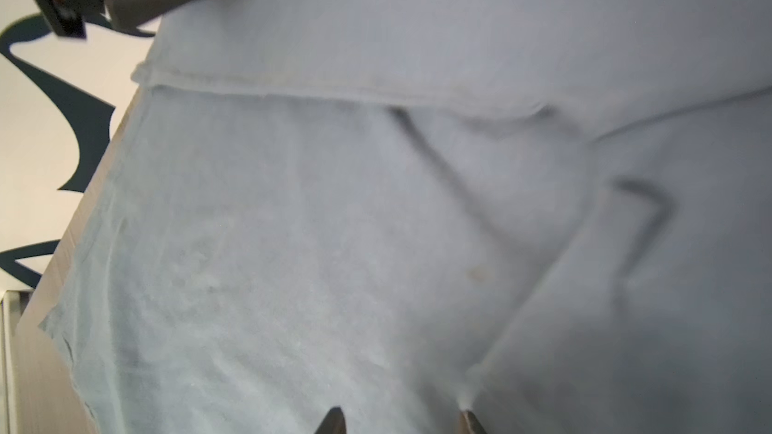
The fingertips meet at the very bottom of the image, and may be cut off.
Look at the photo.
From the wrist cam's viewpoint, getting the tool on the blue-grey cloth located at (585, 265) means going up.
Looking down the gripper's axis, the fingertips are behind the blue-grey cloth located at (585, 265) by 2.4 centimetres.
The horizontal offset in the image from the tool tip to the blue-grey cloth located at (585, 265) is 6.0 centimetres to the right.
